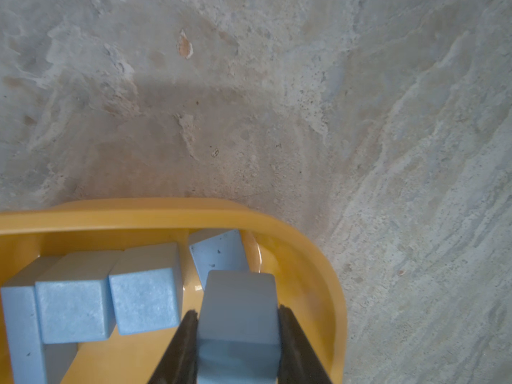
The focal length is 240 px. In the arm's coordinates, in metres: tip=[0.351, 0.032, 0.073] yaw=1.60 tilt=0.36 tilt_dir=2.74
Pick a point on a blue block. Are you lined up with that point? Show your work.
Blue block: pixel (237, 303)
Spot straight below the gripper: (238, 318)
Offset right in the image ≈ -0.001 m
Offset up in the image ≈ 0.010 m
Image right, in the arm's axes = (cos(yaw), sin(yaw)) = (cos(1.60), sin(1.60)) = (-0.029, 1.000)
Image up, in the arm's axes = (-sin(yaw), cos(yaw)) = (-1.000, -0.029)
Move = offset right * image right + offset up * image up = -0.001 * (-0.029, 1.000) + 0.010 * (-1.000, -0.029) = (-0.010, -0.001) m
Goal = tip + move = (0.351, 0.032) + (-0.010, -0.001) = (0.341, 0.031) m
Length of the move = sqrt((-0.010)^2 + (-0.001)^2) = 0.010 m
Lined up (within 0.02 m)? 0.010 < 0.02, so yes
